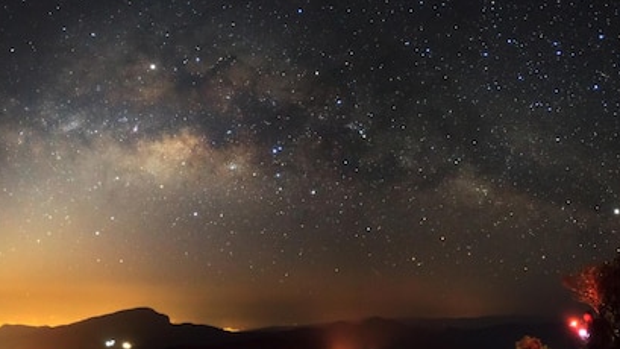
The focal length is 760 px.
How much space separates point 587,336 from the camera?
33055 millimetres

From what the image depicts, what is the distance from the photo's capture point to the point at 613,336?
3269cm

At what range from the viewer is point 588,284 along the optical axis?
3436 centimetres

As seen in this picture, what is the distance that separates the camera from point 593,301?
1348 inches
